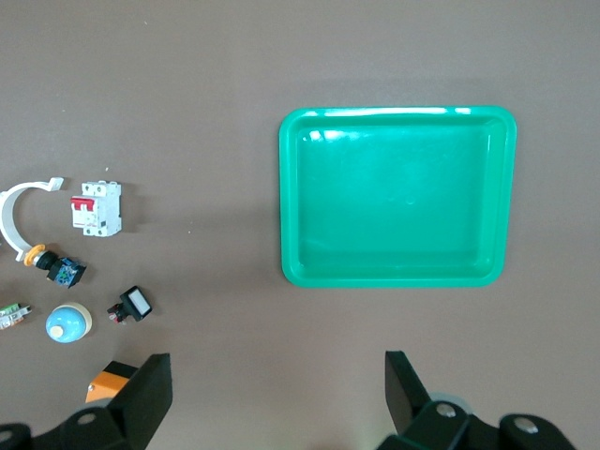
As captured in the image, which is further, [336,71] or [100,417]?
[336,71]

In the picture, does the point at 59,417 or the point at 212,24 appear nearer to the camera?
the point at 212,24

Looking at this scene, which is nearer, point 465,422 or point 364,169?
point 465,422

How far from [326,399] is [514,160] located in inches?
19.23

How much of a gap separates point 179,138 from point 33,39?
24.9 centimetres

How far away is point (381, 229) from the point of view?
1.837 feet

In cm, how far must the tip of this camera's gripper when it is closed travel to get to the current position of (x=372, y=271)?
41.6

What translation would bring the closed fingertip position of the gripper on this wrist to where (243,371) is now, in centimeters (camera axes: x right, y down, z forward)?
(-9.0, 18.8, 45.3)

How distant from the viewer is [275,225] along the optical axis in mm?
565

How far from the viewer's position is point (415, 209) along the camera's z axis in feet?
1.81

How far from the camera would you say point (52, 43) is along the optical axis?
523mm

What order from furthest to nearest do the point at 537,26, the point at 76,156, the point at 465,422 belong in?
the point at 76,156 > the point at 537,26 > the point at 465,422

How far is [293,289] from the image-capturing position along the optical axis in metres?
0.58

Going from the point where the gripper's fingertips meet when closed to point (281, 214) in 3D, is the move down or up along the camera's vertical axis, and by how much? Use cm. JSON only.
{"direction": "up", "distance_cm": 7.8}

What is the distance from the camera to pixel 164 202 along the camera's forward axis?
1.851 ft

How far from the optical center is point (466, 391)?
0.61 metres

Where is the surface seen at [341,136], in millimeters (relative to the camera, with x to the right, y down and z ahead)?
(58, -133, 535)

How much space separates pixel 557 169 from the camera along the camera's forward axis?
532mm

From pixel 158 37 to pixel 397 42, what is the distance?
1.118 feet

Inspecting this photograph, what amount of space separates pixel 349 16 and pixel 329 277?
375 mm

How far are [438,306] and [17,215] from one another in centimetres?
69.1

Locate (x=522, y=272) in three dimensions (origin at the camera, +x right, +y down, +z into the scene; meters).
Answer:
(0.346, 0.072, 0.565)

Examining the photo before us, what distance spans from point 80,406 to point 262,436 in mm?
331

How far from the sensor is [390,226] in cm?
55.8

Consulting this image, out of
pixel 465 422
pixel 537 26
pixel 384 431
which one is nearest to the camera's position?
pixel 465 422

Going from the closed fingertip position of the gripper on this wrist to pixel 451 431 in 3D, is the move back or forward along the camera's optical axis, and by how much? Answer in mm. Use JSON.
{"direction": "back", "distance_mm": 69}

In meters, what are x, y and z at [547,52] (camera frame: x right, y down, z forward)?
(0.343, -0.243, 0.502)
